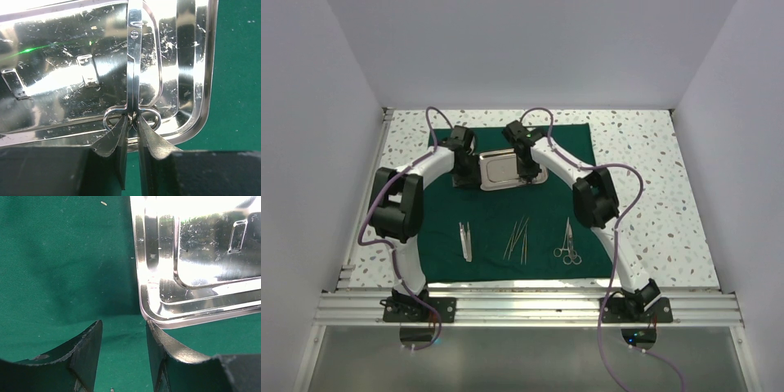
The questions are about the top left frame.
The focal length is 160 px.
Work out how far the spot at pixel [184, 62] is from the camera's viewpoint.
About 12.6 cm.

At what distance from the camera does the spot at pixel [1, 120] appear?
About 14.3 cm.

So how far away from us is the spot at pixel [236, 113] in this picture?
About 15.3 cm.

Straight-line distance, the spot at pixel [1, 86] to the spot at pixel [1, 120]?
About 3.5 cm.

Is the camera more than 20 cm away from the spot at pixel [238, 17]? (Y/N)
N.

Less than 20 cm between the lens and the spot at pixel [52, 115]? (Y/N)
Y.

